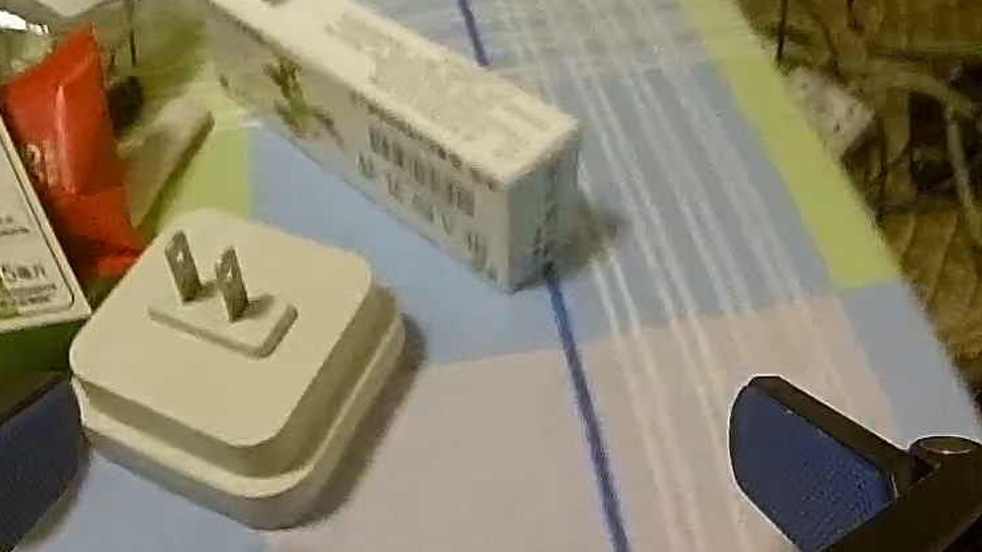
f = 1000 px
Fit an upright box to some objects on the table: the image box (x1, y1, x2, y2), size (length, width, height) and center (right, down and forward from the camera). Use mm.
white power adapter: [70, 210, 405, 528], [60, 59, 42], [-56, 19, 214] mm

